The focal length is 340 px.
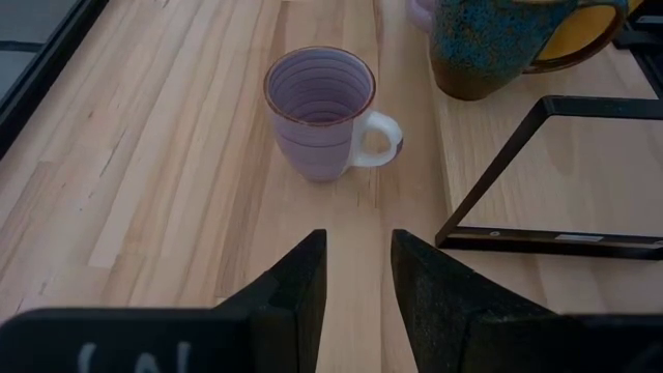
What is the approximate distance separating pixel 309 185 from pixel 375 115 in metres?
0.105

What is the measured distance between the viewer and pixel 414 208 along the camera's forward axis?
0.321 meters

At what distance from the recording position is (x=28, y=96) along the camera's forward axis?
0.368 metres

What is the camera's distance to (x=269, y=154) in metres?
0.348

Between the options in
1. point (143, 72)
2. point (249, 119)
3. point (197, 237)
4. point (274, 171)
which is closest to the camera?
point (197, 237)

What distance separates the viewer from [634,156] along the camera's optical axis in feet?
0.996

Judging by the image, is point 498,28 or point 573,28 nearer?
point 498,28

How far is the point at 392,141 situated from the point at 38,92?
40.7cm

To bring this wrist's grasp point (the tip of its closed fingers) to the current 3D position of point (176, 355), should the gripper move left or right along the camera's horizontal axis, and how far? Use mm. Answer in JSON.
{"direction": "left", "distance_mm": 27}

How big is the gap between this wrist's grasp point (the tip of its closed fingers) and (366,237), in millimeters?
198

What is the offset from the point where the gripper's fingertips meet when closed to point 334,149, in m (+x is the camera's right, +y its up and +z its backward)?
(-0.010, 0.051, -0.156)

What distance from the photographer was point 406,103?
15.23 inches

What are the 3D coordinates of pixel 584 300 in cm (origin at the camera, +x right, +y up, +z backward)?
(21.3, -9.4, -28.1)

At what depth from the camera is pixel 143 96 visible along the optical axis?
1.262 ft

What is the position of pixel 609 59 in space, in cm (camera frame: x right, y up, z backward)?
(35.8, 17.0, -43.1)

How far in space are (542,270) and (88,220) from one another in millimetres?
414

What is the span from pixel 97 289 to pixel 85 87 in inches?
9.91

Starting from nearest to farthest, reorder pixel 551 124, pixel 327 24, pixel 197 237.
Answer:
pixel 551 124 → pixel 197 237 → pixel 327 24

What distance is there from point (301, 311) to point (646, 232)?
0.327 meters

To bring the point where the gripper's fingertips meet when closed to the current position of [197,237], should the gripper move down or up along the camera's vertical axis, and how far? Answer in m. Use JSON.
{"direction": "down", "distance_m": 0.024}

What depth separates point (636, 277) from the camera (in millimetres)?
292

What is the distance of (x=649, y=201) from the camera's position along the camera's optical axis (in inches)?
11.02

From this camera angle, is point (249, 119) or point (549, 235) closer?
point (549, 235)

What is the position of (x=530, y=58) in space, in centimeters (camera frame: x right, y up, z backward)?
(16.2, 10.8, -27.3)

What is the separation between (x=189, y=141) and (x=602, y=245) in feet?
1.322

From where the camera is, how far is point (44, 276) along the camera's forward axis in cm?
28.2

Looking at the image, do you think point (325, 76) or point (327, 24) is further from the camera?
point (327, 24)
